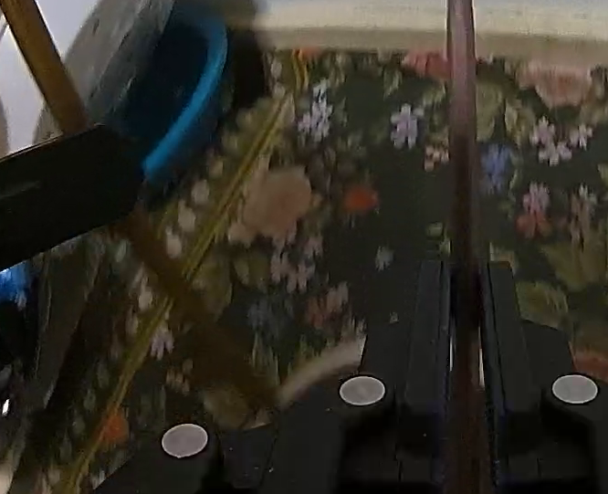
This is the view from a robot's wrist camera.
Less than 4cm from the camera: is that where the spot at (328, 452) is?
No

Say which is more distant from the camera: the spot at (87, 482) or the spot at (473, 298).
As for the spot at (87, 482) and the spot at (473, 298), the farther away is the spot at (87, 482).

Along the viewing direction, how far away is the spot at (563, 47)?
From where the picture was taken, the spot at (563, 47) is about 24.4cm away.

